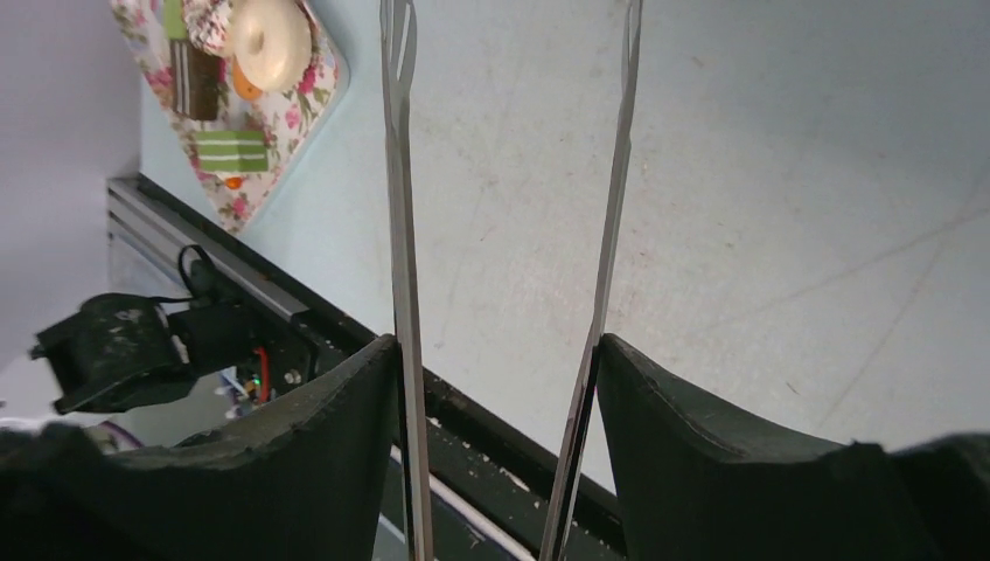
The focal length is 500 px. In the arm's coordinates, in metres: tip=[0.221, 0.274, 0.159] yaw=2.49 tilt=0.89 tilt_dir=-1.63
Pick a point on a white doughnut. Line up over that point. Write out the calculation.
White doughnut: pixel (273, 40)
Where the gripper would land: (658, 270)
Error right in the image ≈ -0.264 m
Error up in the image ≈ 0.151 m
Image right, in the arm's axes = (cos(yaw), sin(yaw)) = (cos(2.49), sin(2.49)) = (-0.795, 0.606)
Image up, in the arm's axes = (-sin(yaw), cos(yaw)) = (-0.606, -0.795)
Move = error right × image right + error up × image up = -0.264 × (-0.795, 0.606) + 0.151 × (-0.606, -0.795) = (0.118, -0.280) m
New position = tip + move = (0.221, 0.274) + (0.118, -0.280) = (0.339, -0.006) m
Distance to move = √(0.118² + (-0.280)²) = 0.304 m
Lined up before moving (within 0.02 m)? 0.304 ≥ 0.02, so no
